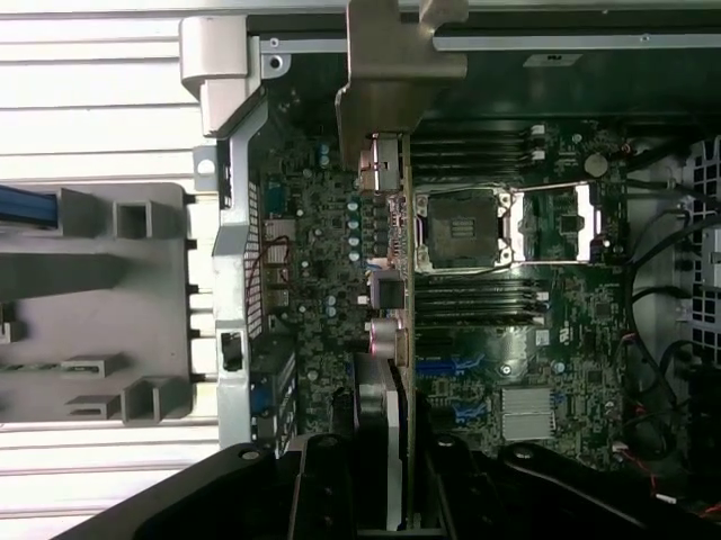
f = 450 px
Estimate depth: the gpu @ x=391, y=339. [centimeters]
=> The gpu @ x=391, y=339 sits about 13.8 cm away.
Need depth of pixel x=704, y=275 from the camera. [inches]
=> The depth is 12.1 in.
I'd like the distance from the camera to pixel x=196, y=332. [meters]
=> Maybe 0.393 m.
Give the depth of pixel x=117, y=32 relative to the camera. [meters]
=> About 0.381 m.
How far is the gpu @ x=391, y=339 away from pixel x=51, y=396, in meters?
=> About 0.384 m apart.
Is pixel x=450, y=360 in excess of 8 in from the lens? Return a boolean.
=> True
